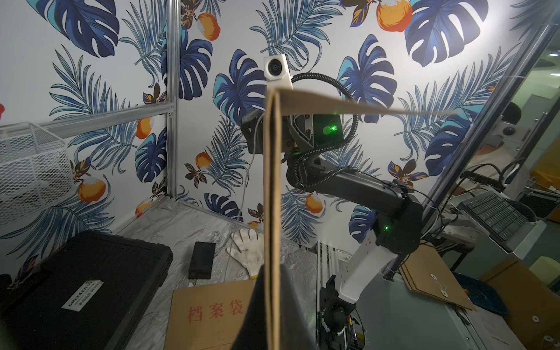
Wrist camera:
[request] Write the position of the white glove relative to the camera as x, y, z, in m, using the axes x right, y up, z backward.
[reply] [-0.106, -0.289, -0.799]
